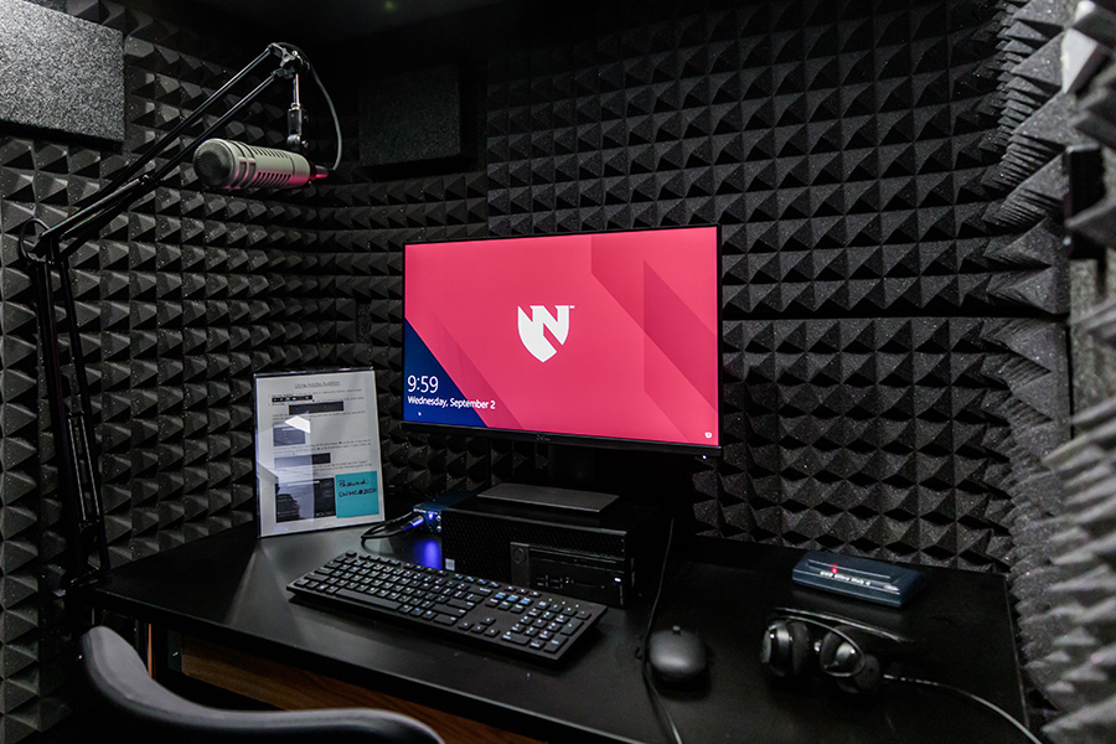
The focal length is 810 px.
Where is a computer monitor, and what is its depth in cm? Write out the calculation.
Pixel: (567, 339)
Edge pixels: (406, 334), (718, 341)
Size in the image = sqrt((718 - 406)^2 + (341 - 334)^2) = 312 px
Real size ≈ 53.5 cm
Depth = focal length * real size / size in the image = 810 * 53.5 / 312 = 138.9 cm
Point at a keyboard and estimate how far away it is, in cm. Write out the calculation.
Pixel: (450, 605)
Edge pixels: (294, 580), (587, 630)
Size in the image = sqrt((587 - 294)^2 + (630 - 580)^2) = 297 px
Real size ≈ 41.3 cm
Depth = focal length * real size / size in the image = 810 * 41.3 / 297 = 112.6 cm
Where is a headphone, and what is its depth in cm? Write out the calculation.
Pixel: (827, 649)
Edge pixels: (763, 640), (889, 659)
Size in the image = sqrt((889 - 763)^2 + (659 - 640)^2) = 127 px
Real size ≈ 15.1 cm
Depth = focal length * real size / size in the image = 810 * 15.1 / 127 = 96.3 cm
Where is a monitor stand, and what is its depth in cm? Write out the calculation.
Pixel: (549, 497)
Edge pixels: (478, 494), (615, 500)
Size in the image = sqrt((615 - 478)^2 + (500 - 494)^2) = 137 px
Real size ≈ 23.0 cm
Depth = focal length * real size / size in the image = 810 * 23.0 / 137 = 136.0 cm
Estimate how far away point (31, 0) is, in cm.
143.8
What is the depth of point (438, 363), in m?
1.511
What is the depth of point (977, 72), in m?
1.294
